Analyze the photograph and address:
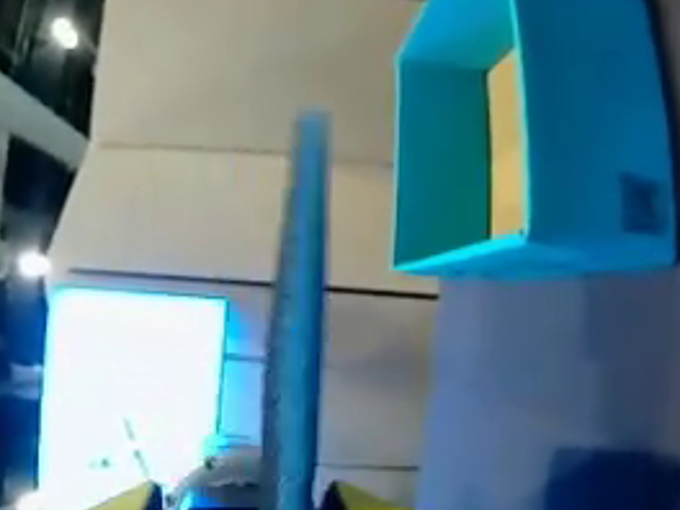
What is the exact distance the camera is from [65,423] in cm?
166.3

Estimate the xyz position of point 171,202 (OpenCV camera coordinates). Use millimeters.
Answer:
(-658, -213, 2056)

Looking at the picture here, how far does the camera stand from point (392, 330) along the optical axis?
1983mm

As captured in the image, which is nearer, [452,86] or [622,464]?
[622,464]

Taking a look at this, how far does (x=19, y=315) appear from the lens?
5.088 metres

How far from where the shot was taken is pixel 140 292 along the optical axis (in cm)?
181.2

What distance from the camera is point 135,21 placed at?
216.8cm

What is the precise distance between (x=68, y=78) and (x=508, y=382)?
5.880 m

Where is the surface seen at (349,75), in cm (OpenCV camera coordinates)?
(5.7, -78.5, 230.3)

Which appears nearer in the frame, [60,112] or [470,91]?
[470,91]

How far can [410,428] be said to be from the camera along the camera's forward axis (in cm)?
210.8

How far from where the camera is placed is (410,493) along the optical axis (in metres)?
2.206

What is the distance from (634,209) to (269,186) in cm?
190.6

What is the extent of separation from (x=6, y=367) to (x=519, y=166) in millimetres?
5874

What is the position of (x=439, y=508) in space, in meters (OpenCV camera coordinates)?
(0.170, 0.396, 0.788)

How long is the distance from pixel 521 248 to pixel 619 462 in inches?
8.25

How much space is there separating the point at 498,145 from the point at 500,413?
1.135 ft

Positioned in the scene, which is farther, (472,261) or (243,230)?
(243,230)

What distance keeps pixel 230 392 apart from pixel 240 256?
1.642ft

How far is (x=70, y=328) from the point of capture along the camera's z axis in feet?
5.644

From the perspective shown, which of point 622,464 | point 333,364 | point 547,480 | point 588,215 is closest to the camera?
point 588,215

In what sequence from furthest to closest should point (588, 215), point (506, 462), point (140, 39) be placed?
1. point (140, 39)
2. point (506, 462)
3. point (588, 215)

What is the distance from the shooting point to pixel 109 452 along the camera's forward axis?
1683mm
